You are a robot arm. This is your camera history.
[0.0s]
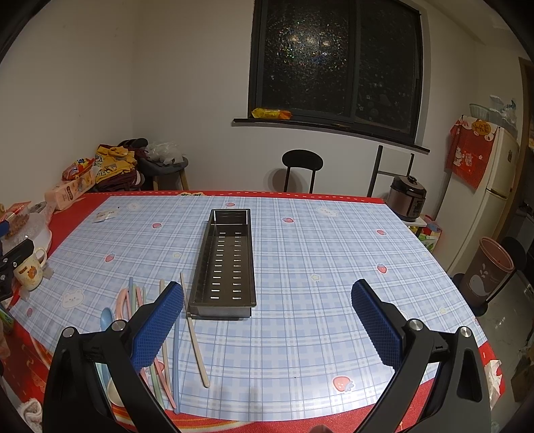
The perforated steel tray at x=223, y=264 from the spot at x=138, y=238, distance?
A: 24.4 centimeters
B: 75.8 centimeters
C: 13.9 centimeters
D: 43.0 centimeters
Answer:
A
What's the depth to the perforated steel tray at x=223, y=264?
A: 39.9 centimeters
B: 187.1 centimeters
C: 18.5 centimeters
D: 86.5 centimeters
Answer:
A
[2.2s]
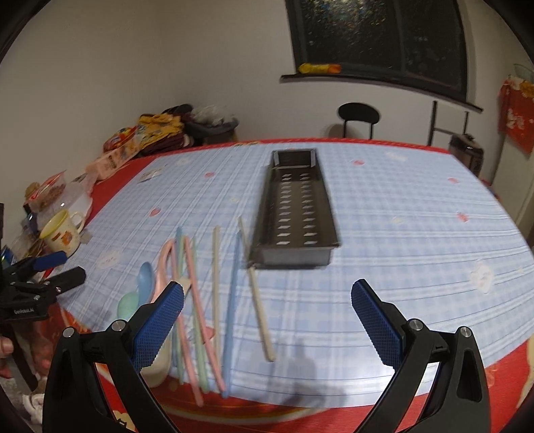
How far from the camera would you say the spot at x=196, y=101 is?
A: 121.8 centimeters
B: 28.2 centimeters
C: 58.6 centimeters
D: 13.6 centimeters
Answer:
A
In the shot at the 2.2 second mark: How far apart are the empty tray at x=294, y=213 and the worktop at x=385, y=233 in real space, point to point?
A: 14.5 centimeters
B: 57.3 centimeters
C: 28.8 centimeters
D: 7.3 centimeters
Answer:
A
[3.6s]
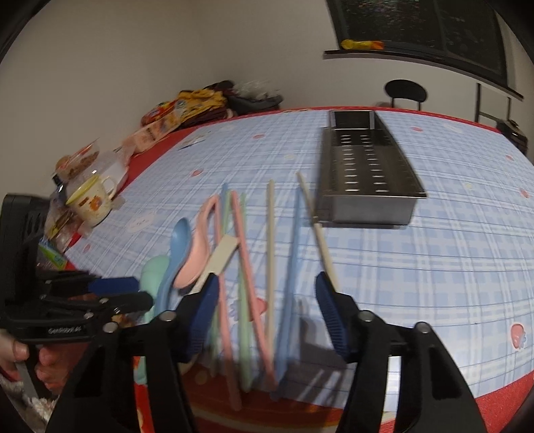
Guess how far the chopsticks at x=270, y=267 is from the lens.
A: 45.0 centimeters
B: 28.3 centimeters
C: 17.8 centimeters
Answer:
C
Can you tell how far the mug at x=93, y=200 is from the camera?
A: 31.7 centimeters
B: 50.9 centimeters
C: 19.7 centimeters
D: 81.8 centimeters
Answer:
A
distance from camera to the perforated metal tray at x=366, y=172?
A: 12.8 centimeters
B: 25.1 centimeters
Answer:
B
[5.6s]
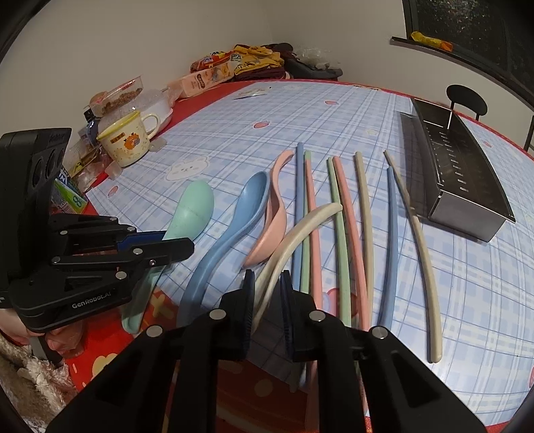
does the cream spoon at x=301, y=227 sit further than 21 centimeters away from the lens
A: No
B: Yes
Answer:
A
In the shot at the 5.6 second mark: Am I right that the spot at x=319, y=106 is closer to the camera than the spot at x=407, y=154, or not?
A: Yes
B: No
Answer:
B
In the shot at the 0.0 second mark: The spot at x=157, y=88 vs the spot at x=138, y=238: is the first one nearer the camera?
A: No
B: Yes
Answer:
A
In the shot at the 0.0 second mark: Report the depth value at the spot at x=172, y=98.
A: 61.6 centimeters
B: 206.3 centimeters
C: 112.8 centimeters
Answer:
C
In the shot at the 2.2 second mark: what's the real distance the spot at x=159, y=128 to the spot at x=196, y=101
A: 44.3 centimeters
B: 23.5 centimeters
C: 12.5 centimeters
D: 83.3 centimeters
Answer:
A
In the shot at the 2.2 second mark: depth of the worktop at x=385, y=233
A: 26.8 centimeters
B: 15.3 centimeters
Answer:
A
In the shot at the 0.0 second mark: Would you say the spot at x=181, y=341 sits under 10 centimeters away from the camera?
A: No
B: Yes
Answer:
A
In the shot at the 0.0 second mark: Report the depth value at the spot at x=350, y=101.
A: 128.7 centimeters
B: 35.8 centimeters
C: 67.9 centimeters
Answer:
A
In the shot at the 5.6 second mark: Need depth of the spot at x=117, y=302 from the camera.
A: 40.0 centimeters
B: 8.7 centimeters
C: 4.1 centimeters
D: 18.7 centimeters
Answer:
B
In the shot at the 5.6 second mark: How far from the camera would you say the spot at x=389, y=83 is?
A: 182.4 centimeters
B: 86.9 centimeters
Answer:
B
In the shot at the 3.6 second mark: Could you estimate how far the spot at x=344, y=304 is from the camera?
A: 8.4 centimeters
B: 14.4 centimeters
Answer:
A
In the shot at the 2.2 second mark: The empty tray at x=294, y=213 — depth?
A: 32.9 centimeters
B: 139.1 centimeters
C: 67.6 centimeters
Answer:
A
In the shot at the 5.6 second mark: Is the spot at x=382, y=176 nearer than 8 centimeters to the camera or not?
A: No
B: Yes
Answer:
A
